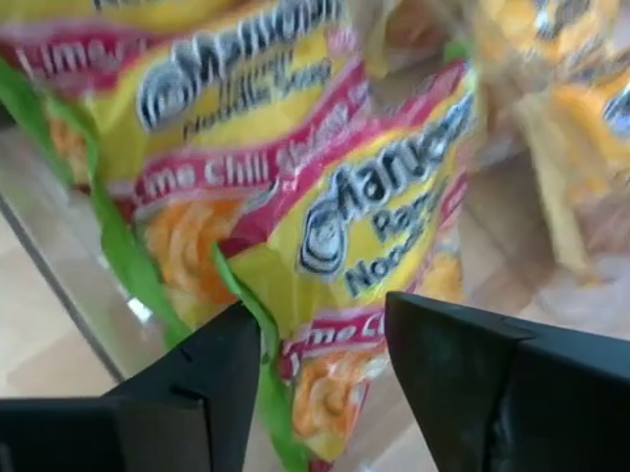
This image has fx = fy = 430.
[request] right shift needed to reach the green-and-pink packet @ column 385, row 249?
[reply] Yes.
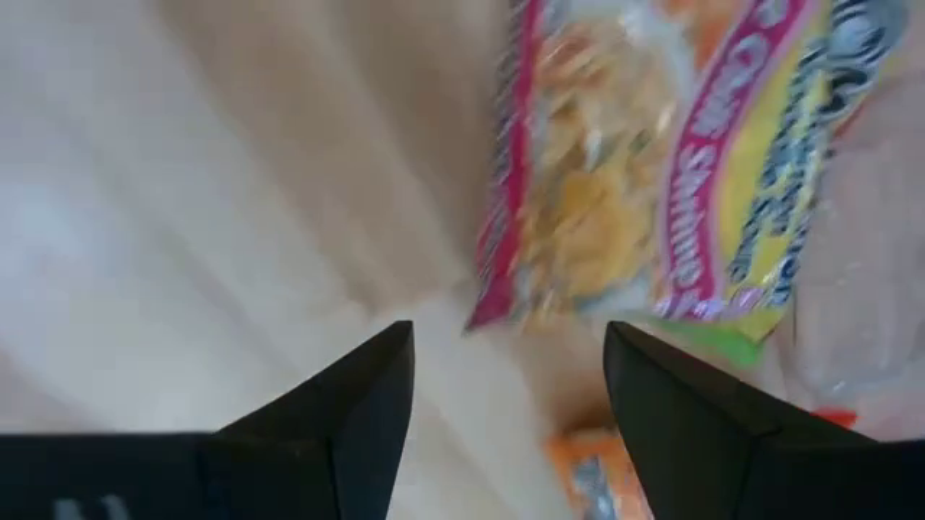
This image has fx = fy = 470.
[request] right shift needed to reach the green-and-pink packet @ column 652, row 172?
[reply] Yes.
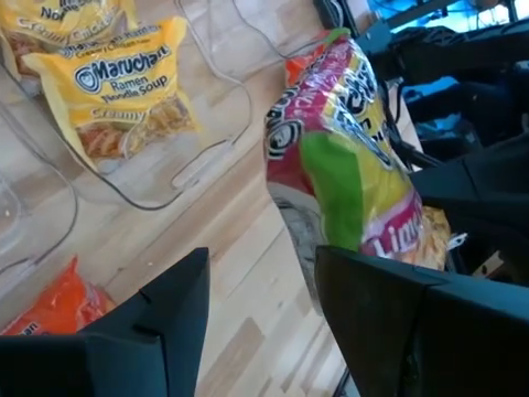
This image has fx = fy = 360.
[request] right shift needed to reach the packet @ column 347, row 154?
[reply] Yes.
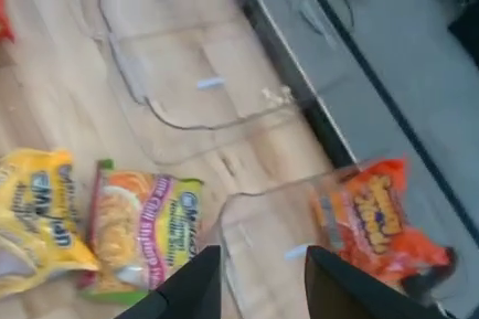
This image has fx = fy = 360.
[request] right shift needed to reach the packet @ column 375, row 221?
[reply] Yes.
